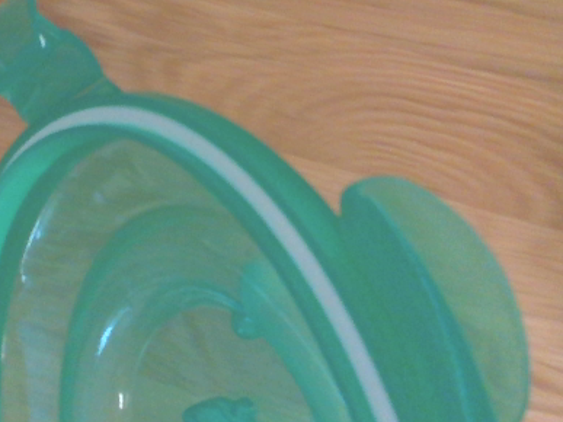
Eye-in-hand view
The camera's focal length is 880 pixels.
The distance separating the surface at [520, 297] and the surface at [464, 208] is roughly forty-four millimetres.
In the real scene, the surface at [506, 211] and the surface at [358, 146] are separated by sixty-eight millimetres, point to point.
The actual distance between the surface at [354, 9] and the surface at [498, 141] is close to eighty-two millimetres.
